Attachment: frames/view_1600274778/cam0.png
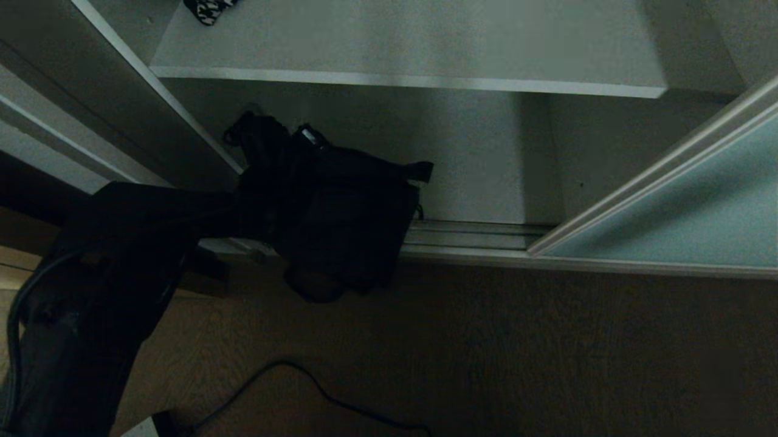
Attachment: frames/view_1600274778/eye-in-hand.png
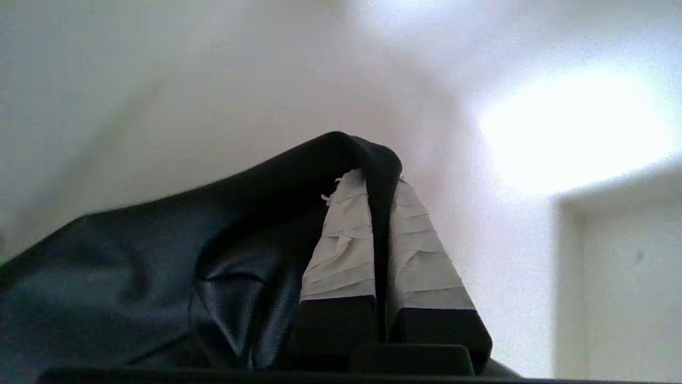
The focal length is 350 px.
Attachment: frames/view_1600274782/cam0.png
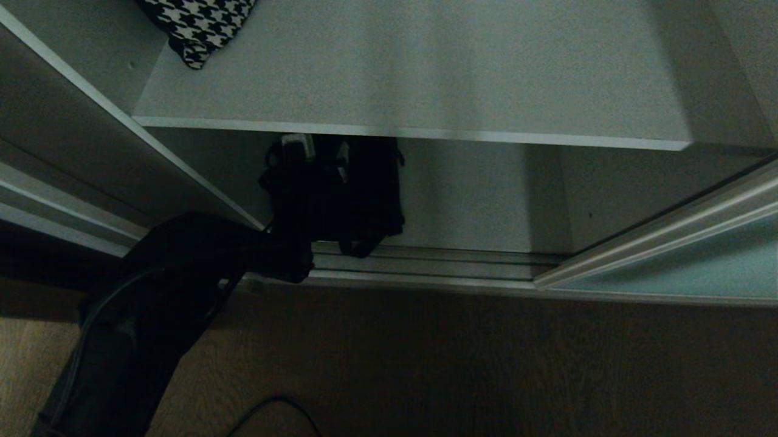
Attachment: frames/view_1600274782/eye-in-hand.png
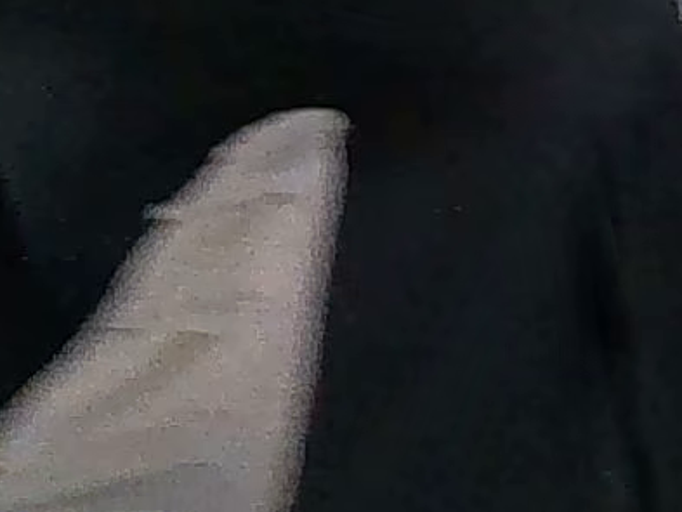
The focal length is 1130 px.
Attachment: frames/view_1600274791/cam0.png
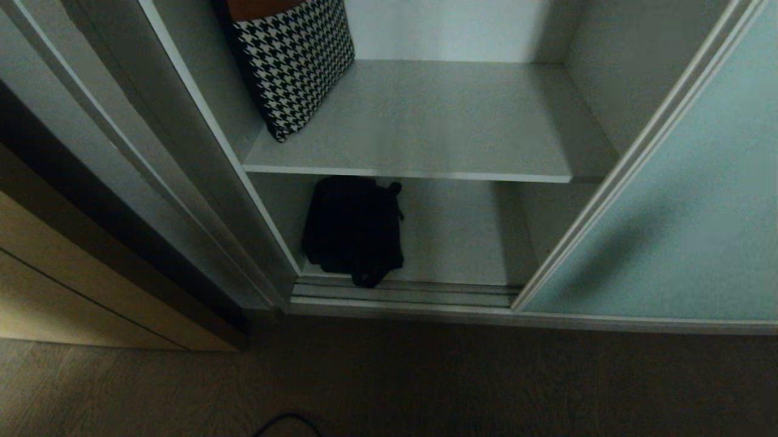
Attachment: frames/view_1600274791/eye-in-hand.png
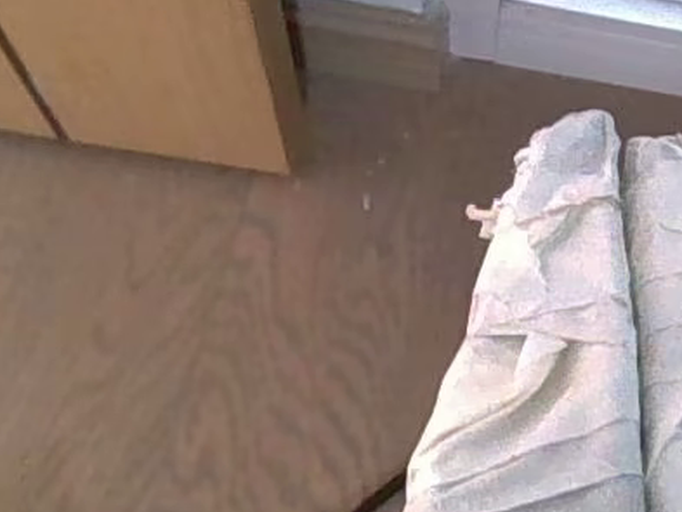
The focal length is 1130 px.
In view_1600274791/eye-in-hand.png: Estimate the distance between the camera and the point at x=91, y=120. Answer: 75.8cm
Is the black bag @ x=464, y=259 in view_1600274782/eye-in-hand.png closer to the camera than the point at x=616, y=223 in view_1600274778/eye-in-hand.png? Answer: Yes
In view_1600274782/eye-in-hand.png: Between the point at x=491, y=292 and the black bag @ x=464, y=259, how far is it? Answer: 1.1cm
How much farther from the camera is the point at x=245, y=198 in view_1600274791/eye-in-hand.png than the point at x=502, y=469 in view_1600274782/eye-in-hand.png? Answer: 54.2cm
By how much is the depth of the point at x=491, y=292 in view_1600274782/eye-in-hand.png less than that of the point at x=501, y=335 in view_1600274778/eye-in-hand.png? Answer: 21.8cm
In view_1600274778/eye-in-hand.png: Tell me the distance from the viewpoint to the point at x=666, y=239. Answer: 60.1cm
